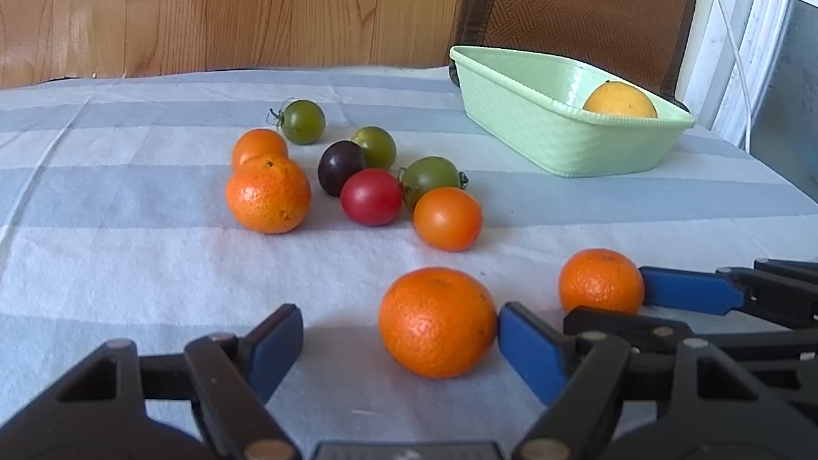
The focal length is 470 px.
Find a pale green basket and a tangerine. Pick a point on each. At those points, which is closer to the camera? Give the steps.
Pale green basket: pixel (525, 96), depth ≈ 29.5 cm
Tangerine: pixel (438, 314), depth ≈ 14.4 cm
Comparison: 14.4 < 29.5
Answer: tangerine
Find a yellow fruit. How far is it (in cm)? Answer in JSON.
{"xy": [616, 96], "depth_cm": 31.8}
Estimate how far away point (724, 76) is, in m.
0.602
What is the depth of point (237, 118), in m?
0.324
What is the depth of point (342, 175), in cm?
23.9
